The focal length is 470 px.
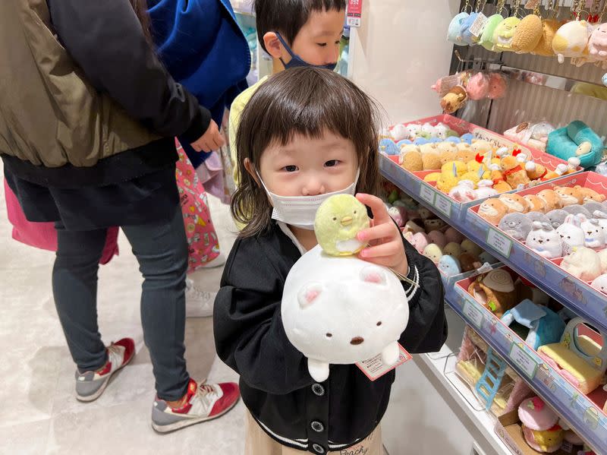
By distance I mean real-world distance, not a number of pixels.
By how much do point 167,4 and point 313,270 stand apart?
0.88 m

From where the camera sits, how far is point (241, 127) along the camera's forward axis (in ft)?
2.51

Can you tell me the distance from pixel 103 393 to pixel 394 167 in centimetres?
132

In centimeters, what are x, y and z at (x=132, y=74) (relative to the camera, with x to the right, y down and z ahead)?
(-36, -32, 99)

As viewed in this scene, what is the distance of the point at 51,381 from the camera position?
177 centimetres

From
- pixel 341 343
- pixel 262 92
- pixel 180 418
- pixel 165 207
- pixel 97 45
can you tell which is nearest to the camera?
pixel 341 343

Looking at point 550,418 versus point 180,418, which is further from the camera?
point 180,418

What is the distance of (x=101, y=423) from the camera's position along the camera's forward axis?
5.30 feet

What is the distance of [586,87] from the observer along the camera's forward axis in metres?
1.28

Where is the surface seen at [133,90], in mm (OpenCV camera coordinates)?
(-366, -294, 1017)

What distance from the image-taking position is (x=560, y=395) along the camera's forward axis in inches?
35.7

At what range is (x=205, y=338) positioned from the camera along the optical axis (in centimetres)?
201

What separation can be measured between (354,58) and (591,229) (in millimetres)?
910

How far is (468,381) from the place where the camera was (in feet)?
4.04

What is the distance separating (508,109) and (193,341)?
1.51 metres

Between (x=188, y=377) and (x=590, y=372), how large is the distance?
3.91ft

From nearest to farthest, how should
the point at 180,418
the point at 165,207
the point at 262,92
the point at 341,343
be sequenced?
the point at 341,343, the point at 262,92, the point at 165,207, the point at 180,418

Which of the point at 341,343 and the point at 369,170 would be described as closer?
the point at 341,343

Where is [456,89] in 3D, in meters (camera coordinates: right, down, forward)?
(0.50, -0.45, 1.55)

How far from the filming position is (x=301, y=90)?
0.71 m

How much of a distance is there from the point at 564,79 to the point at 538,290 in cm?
61

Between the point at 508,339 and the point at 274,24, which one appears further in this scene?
the point at 274,24

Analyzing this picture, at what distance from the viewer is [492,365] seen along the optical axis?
3.79 feet
